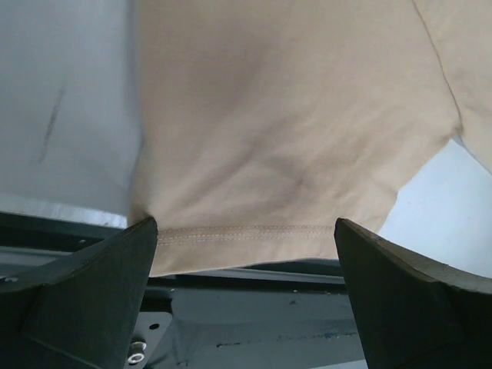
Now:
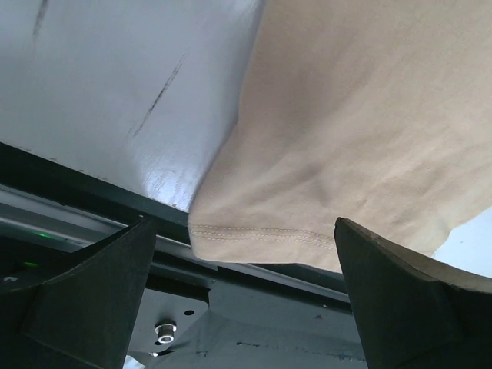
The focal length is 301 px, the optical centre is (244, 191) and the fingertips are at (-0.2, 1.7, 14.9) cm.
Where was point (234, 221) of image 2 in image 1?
[174, 224]
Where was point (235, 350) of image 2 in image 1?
[217, 352]
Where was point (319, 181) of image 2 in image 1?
[249, 172]
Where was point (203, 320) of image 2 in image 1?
[174, 330]
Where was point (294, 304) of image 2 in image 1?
[263, 296]
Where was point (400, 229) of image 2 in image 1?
[341, 201]
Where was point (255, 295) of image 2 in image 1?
[221, 295]
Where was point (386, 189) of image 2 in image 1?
[318, 166]
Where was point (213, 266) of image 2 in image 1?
[169, 276]
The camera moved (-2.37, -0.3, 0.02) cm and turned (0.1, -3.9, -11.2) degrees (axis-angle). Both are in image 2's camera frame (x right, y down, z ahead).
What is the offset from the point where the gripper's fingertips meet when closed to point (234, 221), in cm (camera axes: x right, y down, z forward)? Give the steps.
In image 1: (174, 224)
Lens distortion: small
With the camera's turn undone = (174, 224) rotated by (-0.1, 3.9, 11.2) degrees = (190, 212)
Shift in x = 190 - 234 = -44 px
Pixels from centre = 190 - 244 = -54 px
Depth = (focal length * move right - pixels from centre * move ahead) / shift = (301 * (-2.37) - (-54) * 0.02) / (-44) = (-713.37 - (-1.08)) / (-44) = -712.29 / (-44) = 16.2 cm
Right of the camera = (x - centre x) * depth / focal length = (234 - 244) * 16.2 / 301 = -0.5 cm
Down from the camera = (y - centre y) * depth / focal length = (221 - 191) * 16.2 / 301 = 1.6 cm
From the fingertips = (right, down, depth) - fingertips = (-0.5, 1.6, 16.2) - (-0.2, 1.7, 14.9) = (-0.3, -0.1, 1.3) cm
Would the fingertips close on that exact spot? maybe
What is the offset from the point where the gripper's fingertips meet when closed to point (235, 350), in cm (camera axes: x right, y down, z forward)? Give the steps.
In image 1: (217, 352)
Lens distortion: small
With the camera's turn undone = (217, 352) rotated by (-0.1, 3.9, 11.2) degrees = (207, 345)
Shift in x = 207 - 235 = -28 px
Pixels from centre = 207 - 244 = -37 px
Depth = (focal length * move right - pixels from centre * move ahead) / shift = (301 * (-2.37) - (-37) * 0.02) / (-28) = (-713.37 - (-0.74)) / (-28) = -712.63 / (-28) = 25.5 cm
Right of the camera = (x - centre x) * depth / focal length = (235 - 244) * 25.5 / 301 = -0.8 cm
Down from the camera = (y - centre y) * depth / focal length = (350 - 191) * 25.5 / 301 = 13.5 cm
From the fingertips = (right, down, depth) - fingertips = (-0.8, 13.5, 25.5) - (-0.2, 1.7, 14.9) = (-0.6, 11.8, 10.6) cm
Would the fingertips close on that exact spot? no
